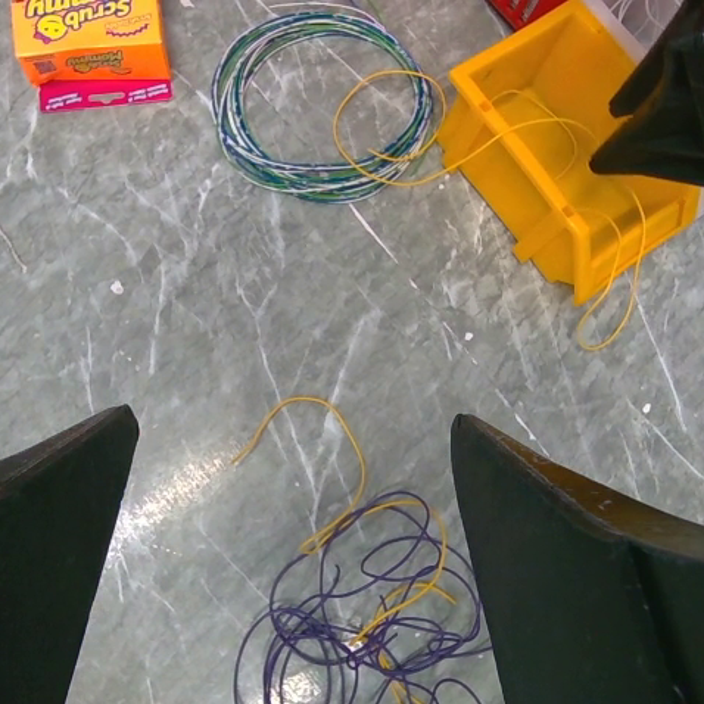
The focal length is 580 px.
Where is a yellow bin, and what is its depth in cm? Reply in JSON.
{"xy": [561, 67], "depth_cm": 43.9}
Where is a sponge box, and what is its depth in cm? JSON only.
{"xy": [68, 40], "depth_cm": 41.0}
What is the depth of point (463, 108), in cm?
39.8
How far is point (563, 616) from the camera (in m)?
0.083
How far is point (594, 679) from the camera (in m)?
0.075
